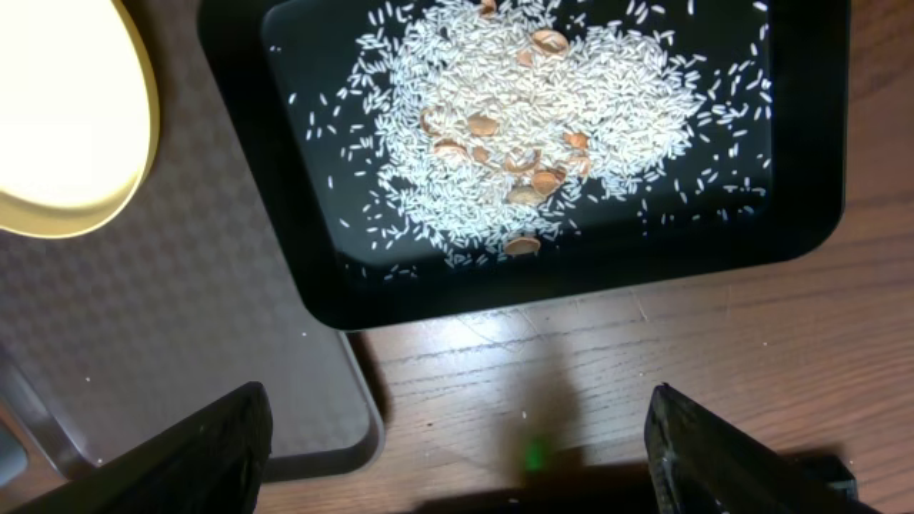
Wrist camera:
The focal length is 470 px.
lateral offset of the black tray located at [693, 244] from the gripper fingers? Use a full sentence. -> Relative to the jaws, the side-to-side position of the black tray located at [693, 244] is 13.0 cm right.
How much do the fingers need to go left or right to get in line with the yellow plate located at [77, 84]? Use a full sentence. -> Lining my fingers up with the yellow plate located at [77, 84] takes a sideways move of 22.5 cm left.
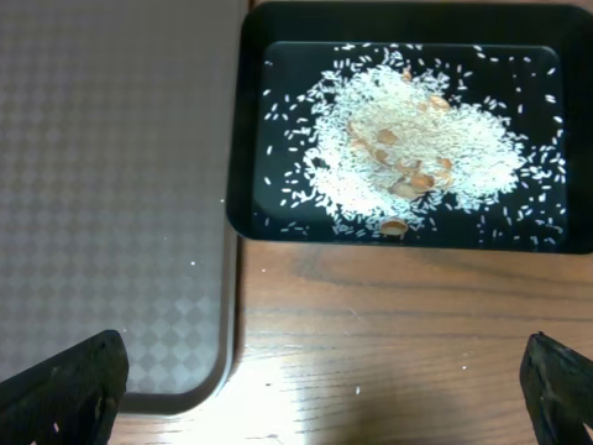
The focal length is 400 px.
lateral offset of the brown tray located at [82, 241] from the gripper fingers? Use a full sentence. -> Relative to the jaws, the side-to-side position of the brown tray located at [82, 241] is 19.7 cm left.
How much do the fingers need to go left or right to get in line with the black tray located at [293, 31]? Use a full sentence. -> Lining my fingers up with the black tray located at [293, 31] takes a sideways move of 2.3 cm left.
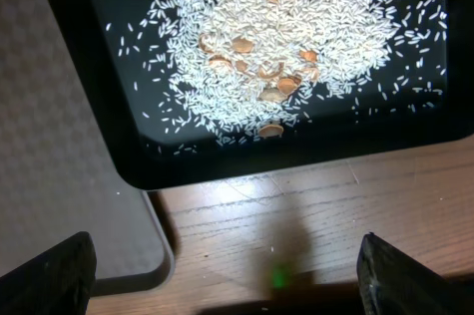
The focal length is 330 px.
lateral offset of the black tray located at [346, 133] from the gripper fingers? Use a full sentence. -> Relative to the jaws, the side-to-side position of the black tray located at [346, 133] is 9.8 cm right.
